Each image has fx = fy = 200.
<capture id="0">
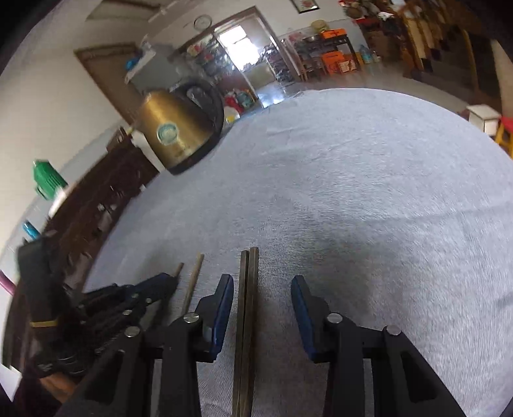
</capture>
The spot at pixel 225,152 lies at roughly 15 inches from the camera.
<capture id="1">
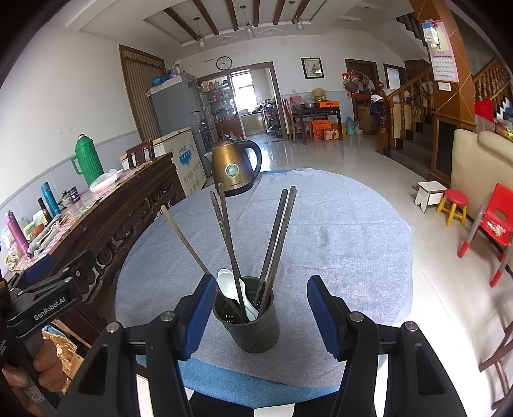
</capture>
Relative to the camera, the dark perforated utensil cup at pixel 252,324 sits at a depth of 8 inches.
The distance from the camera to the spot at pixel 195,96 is 104 inches.
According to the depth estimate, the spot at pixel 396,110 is 83 inches from the camera.
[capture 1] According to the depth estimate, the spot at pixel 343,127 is 156 inches from the camera.
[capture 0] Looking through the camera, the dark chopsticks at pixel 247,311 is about 5 inches away.
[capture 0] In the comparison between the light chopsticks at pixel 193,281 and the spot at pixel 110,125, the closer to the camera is the light chopsticks at pixel 193,281.
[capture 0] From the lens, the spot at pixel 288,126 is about 13 inches away.
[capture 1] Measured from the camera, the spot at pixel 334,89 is 145 inches away.
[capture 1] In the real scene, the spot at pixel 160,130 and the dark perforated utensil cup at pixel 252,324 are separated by 131 inches, point to point.
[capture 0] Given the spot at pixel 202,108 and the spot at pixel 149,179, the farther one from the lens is the spot at pixel 149,179.
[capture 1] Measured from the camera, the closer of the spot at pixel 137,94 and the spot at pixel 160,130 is the spot at pixel 137,94.
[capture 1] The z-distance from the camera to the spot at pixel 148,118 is 90 inches.
